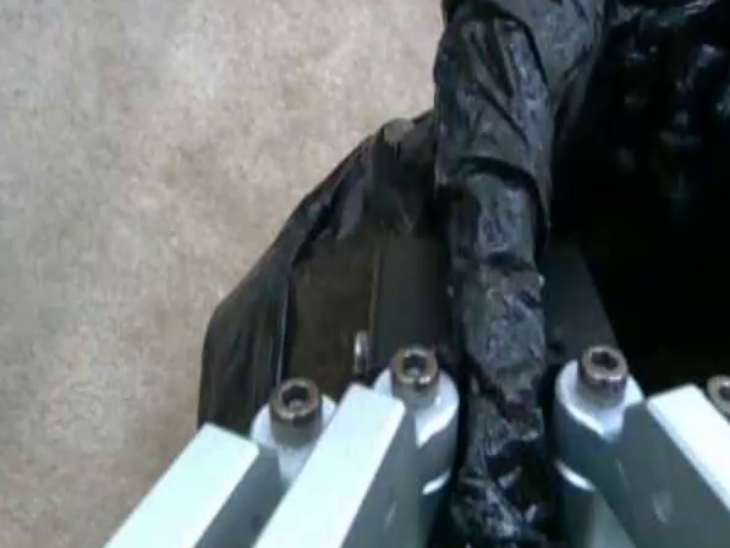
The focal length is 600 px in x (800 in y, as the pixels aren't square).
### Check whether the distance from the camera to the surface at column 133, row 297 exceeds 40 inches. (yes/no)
no

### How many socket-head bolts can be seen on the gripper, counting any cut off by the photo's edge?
There are four bolts in view.

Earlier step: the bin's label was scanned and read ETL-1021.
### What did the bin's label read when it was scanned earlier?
ETL-1021

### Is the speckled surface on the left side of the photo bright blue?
No, the speckled surface on the left is beige.

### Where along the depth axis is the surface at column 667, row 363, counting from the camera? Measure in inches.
about 8.9 inches

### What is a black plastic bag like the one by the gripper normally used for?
Holding trash

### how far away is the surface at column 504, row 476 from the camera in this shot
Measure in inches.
about 3.4 inches

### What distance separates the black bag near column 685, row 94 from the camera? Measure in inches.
about 6.9 inches

